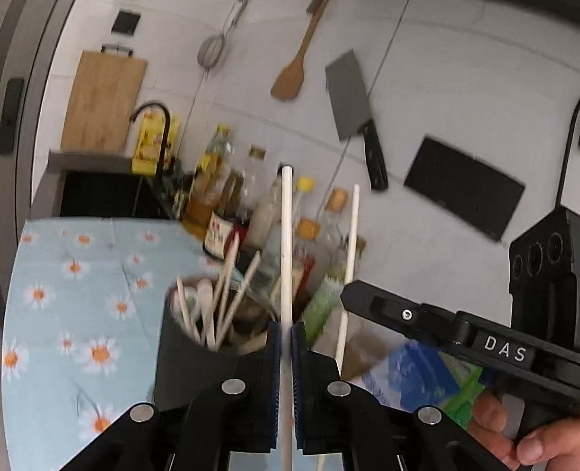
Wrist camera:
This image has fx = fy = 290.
So how far away from us is the flowery blue tablecloth at <64, 283> in this picture? A rough figure will do. Say it as you would aloud.
thirty-eight centimetres
depth of the wooden spatula at <294, 69>
A rough figure will do. Say it as you would aloud.
sixty-one centimetres
I need to know which of the point at <272, 392> and the chopstick at <286, 236> is farther from the camera.
the chopstick at <286, 236>
Which is farther from the spot the photo was taken from, the point at <78, 189> or the point at <380, 220>?
the point at <78, 189>
What's the depth of the cleaver at <350, 99> in this frame? A rough figure will do. Say it as you would aloud.
forty-nine centimetres
Estimate the true distance between the point at <424, 366> and the wooden spatula at <294, 69>. A rough figure will do. Say it as you would aloud.
sixty-five centimetres
